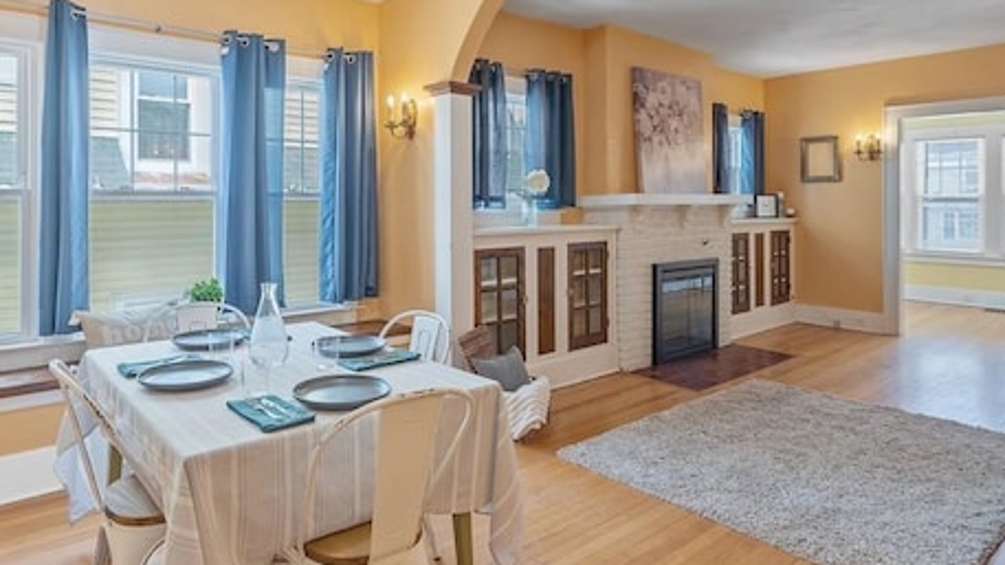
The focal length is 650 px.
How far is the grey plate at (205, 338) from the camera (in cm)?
253.9
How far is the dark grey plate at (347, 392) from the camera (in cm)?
195.7
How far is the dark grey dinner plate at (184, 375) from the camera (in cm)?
212.1
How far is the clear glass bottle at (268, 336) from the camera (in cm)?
216.4
